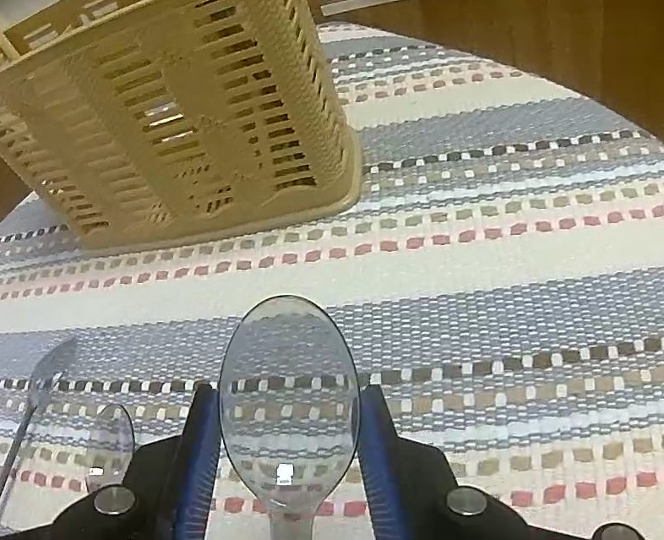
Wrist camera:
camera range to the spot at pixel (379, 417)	10 cm
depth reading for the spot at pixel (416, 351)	22 cm
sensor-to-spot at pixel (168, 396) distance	24 cm
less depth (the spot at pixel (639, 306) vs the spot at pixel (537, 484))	the spot at pixel (537, 484)
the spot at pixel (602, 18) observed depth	41 cm
